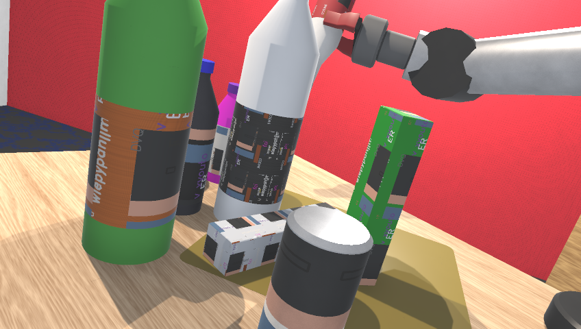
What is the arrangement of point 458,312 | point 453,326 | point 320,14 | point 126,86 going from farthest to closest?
point 320,14
point 458,312
point 453,326
point 126,86

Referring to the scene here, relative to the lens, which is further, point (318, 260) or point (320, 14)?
point (320, 14)

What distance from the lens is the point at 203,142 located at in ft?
1.572

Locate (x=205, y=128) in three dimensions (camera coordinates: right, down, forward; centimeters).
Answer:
(-10.3, -4.3, 47.4)

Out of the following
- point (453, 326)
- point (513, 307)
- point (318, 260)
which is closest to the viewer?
point (318, 260)

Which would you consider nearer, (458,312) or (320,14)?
(458,312)

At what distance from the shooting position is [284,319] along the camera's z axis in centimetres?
28.6

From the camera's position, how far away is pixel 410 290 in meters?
0.465

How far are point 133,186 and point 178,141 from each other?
57 millimetres

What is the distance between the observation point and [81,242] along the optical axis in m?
0.397

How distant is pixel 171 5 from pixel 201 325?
10.48 inches

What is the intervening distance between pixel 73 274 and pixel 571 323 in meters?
0.507

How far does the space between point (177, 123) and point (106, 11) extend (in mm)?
107

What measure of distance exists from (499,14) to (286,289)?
2.747 m

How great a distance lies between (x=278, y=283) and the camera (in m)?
0.289

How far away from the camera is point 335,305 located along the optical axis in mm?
278

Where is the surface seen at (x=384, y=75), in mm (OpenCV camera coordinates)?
(644, -611, 2709)

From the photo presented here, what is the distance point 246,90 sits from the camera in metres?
0.462

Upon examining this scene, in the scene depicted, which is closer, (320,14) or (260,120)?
(260,120)

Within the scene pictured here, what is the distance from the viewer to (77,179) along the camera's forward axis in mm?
525

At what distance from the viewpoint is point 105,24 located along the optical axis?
12.87 inches

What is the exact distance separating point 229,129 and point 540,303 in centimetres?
49.2

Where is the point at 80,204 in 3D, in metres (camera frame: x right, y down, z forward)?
(-0.250, 0.048, 0.467)
